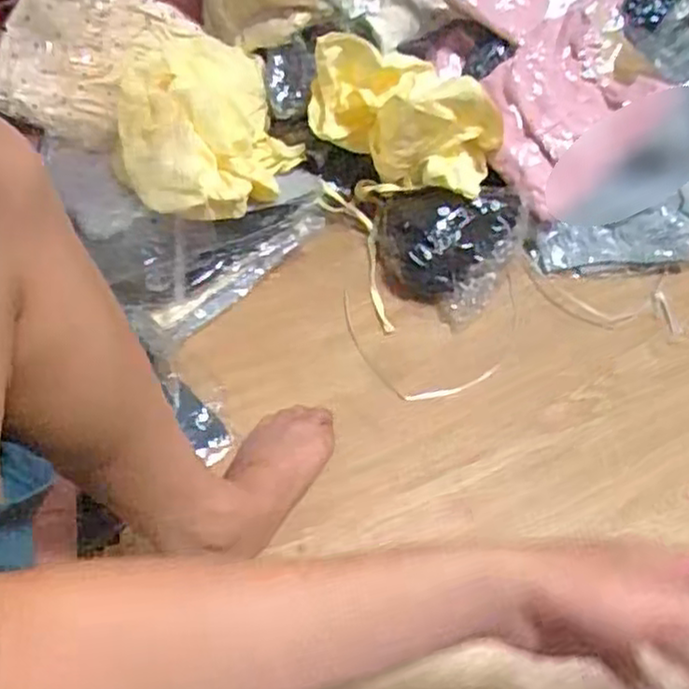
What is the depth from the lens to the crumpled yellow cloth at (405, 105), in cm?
84.7
